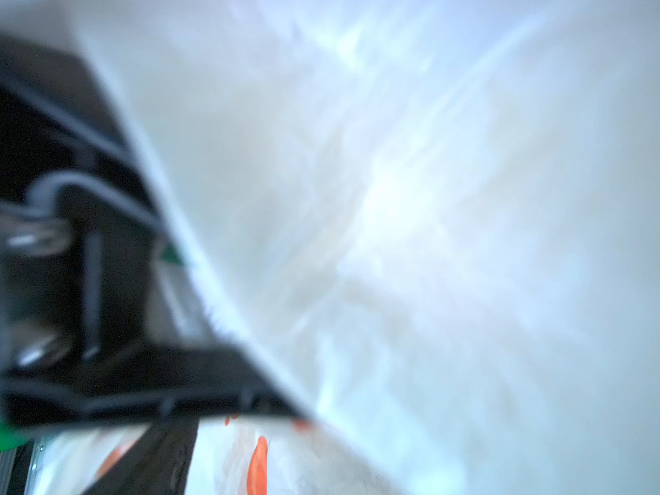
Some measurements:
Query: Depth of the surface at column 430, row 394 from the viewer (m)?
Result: 0.131
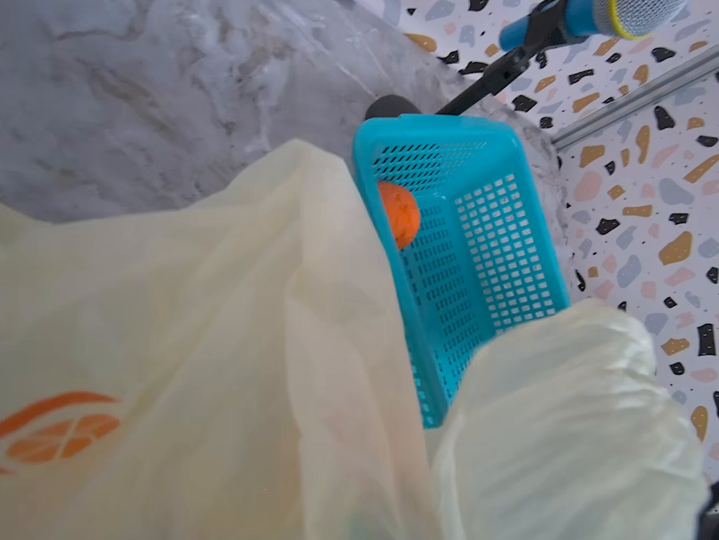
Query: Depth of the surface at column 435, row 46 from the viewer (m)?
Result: 0.560
